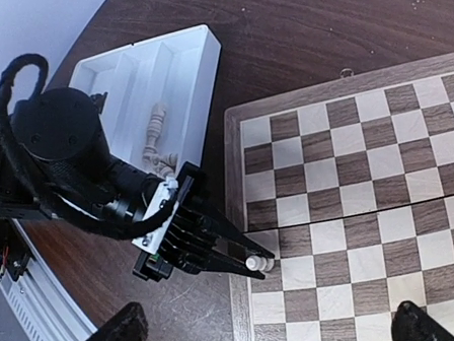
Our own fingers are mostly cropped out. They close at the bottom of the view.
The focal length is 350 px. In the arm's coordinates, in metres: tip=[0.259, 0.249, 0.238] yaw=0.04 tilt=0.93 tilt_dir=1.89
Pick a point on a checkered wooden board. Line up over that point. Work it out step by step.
Checkered wooden board: pixel (415, 141)
Where the gripper would land: (355, 305)
Gap right in the picture ~ 0.072 m
Gap up in the picture ~ 0.137 m
Picture right, in the arm's axes = (cos(yaw), sin(yaw)) = (cos(0.04), sin(0.04)) = (0.999, 0.040)
Picture up, in the arm's axes = (-sin(yaw), cos(yaw)) = (-0.040, 0.999)
Move = gap right * picture right + gap up * picture up = 0.072 * (0.999, 0.040) + 0.137 * (-0.040, 0.999) = (0.066, 0.140) m
Goal = tip + move = (0.259, 0.249) + (0.066, 0.140) = (0.325, 0.389) m
Distance to move = sqrt(0.066**2 + 0.140**2) = 0.155 m
Already lined up (within 0.02 m)? 0.155 >= 0.02, so no
